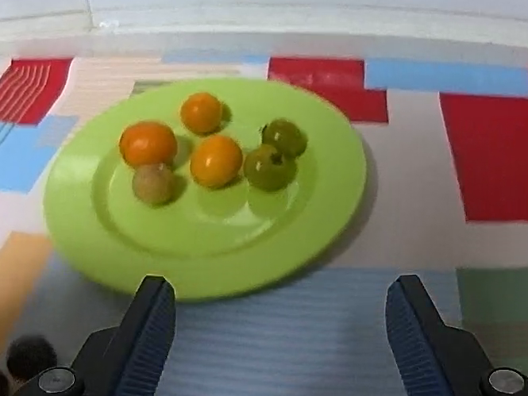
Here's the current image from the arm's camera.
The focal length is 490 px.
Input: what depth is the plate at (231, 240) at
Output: Roughly 0.290 metres.
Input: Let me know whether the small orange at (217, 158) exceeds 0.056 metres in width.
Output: No.
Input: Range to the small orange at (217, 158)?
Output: Roughly 0.314 metres.
